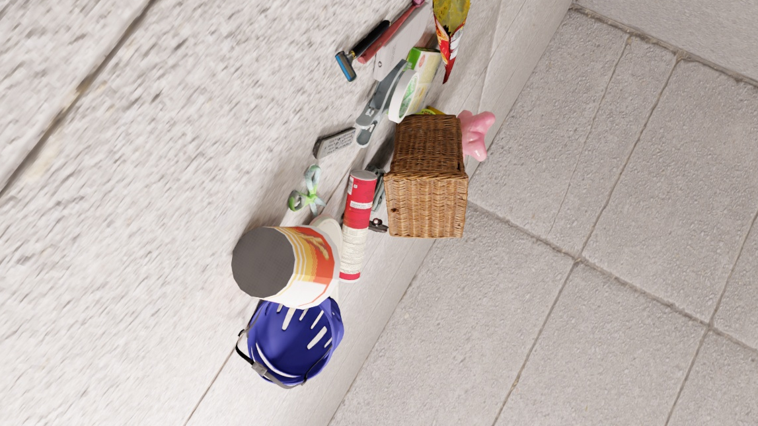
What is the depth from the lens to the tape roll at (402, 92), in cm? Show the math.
Edges: (413, 70), (392, 121)
True span across the line of sight: about 9.5 cm
Apparent span = sqrt((413 - 392)^2 + (121 - 70)^2) = 55 px
Focal length: about 610 px
Depth = focal length * true span / apparent span = 610 * 9.5 / 55 = 105.4 cm
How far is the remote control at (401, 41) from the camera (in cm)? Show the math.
Edges: (431, 10), (372, 77)
True span across the line of sight: about 14.3 cm
Apparent span = sqrt((431 - 372)^2 + (77 - 10)^2) = 89 px
Depth = focal length * true span / apparent span = 610 * 14.3 / 89 = 98.0 cm
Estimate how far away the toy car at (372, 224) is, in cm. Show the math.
Edges: (340, 217), (388, 228)
True span across the line of sight: about 9.9 cm
Apparent span = sqrt((388 - 340)^2 + (228 - 217)^2) = 49 px
Depth = focal length * true span / apparent span = 610 * 9.9 / 49 = 123.2 cm
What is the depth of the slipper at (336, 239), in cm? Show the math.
Edges: (314, 218), (338, 301)
True span across the line of sight: about 15.9 cm
Apparent span = sqrt((338 - 314)^2 + (301 - 218)^2) = 86 px
Depth = focal length * true span / apparent span = 610 * 15.9 / 86 = 112.8 cm
